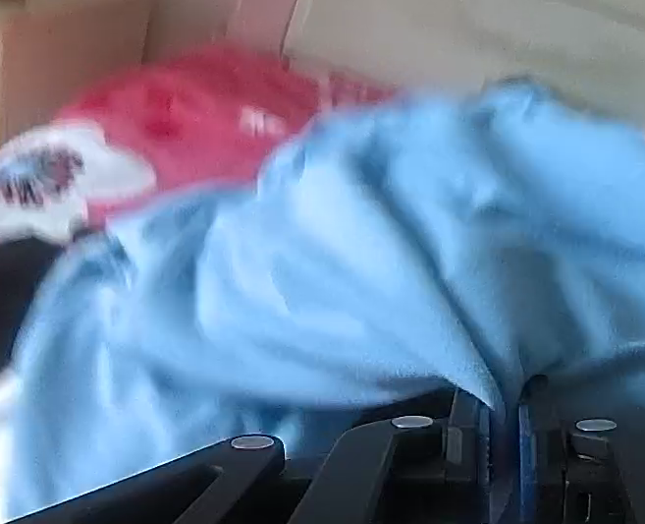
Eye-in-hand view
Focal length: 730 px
camera depth of the spot at pixel 186,79 - 36.2 inches
Euclidean the spot at pixel 591,76–the spot at pixel 186,79 - 21.9 inches
the spot at pixel 578,79 depth from viewpoint - 38.1 inches
the spot at pixel 84,200 distance from lens - 26.1 inches
the spot at pixel 461,492 depth estimate - 3.8 inches
measured distance the spot at pixel 452,62 to the spot at pixel 84,200 - 23.1 inches
closer to viewer the spot at pixel 245,458 vs the spot at pixel 452,62 - the spot at pixel 245,458
the spot at pixel 591,76 camera distance - 37.8 inches
